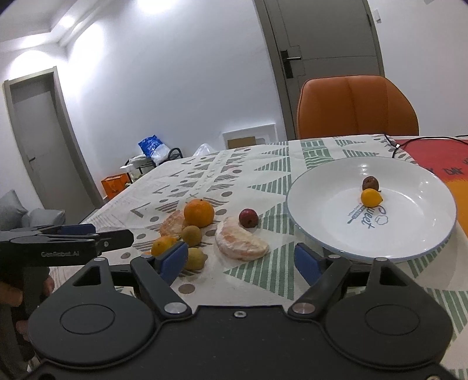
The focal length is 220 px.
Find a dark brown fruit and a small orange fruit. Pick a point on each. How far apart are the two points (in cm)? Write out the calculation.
Dark brown fruit: at (247, 217), depth ≈ 26.9 cm
Small orange fruit: at (199, 211), depth ≈ 29.0 cm
Difference across the image ≈ 6.5 cm
Depth difference = 29.0 - 26.9 = 2.1 cm
Straight-line distance = √(difference across the image² + depth difference²) = √(6.5² + 2.1²) = 6.8 cm
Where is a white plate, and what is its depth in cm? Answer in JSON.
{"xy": [415, 218], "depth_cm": 18.7}
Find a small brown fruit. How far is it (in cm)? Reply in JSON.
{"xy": [190, 234], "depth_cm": 26.3}
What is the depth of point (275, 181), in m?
0.361
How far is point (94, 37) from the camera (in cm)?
154.8
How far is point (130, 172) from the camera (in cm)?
205.8
